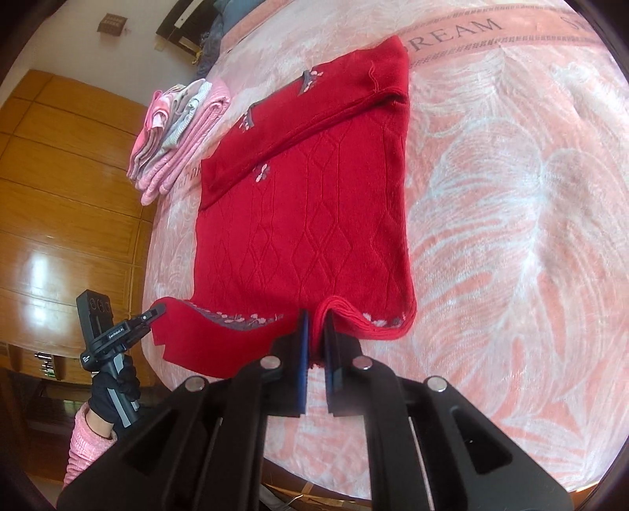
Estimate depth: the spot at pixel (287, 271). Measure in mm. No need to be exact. 285
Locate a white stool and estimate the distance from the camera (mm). no white stool visible
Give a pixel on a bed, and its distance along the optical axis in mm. (511, 236), 146 mm
